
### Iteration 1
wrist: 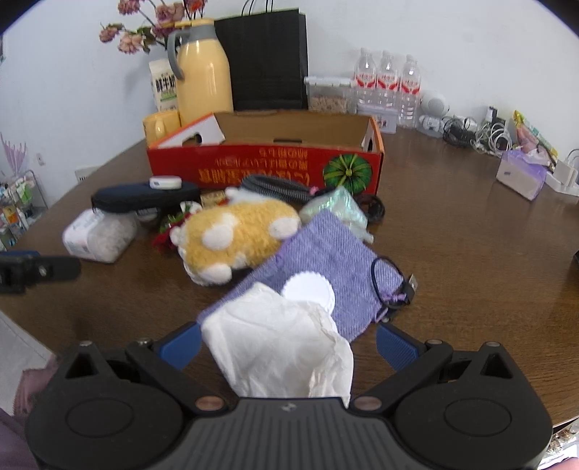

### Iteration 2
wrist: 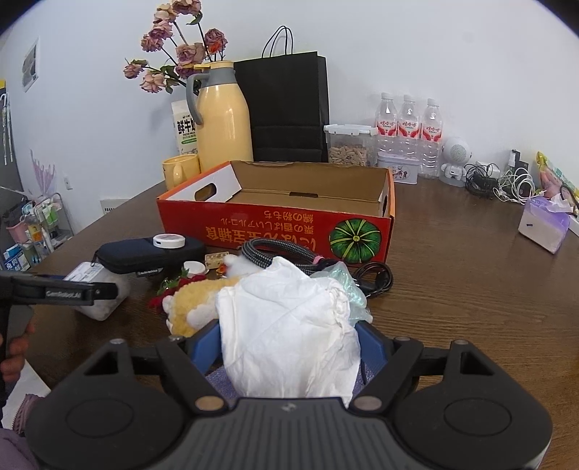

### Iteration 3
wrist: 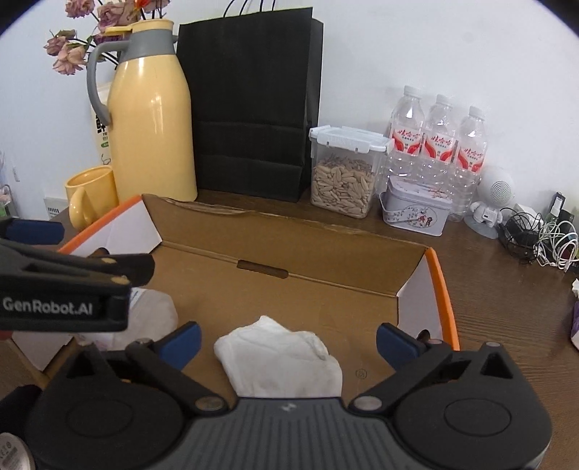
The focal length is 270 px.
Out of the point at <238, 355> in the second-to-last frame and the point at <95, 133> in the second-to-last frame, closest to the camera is the point at <238, 355> in the second-to-last frame.
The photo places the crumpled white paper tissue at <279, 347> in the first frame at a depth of 12.6 cm.
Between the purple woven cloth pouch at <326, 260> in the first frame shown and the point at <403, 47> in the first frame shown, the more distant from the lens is the point at <403, 47> in the first frame shown.
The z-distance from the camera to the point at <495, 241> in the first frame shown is 27.5 cm.
